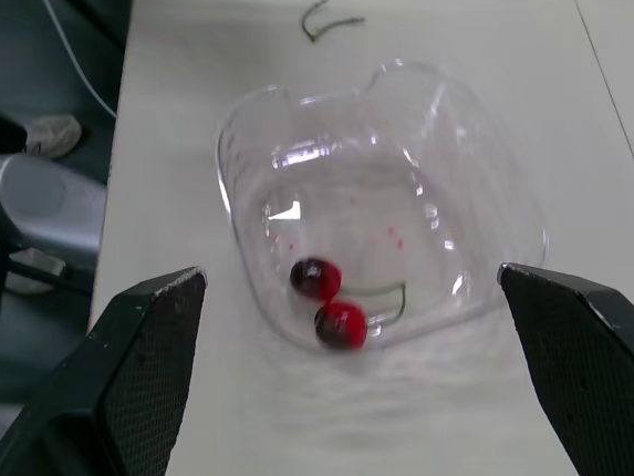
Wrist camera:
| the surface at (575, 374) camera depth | 7.3 cm |
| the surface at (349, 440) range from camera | 24.0 cm |
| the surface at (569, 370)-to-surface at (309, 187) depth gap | 22.3 cm |
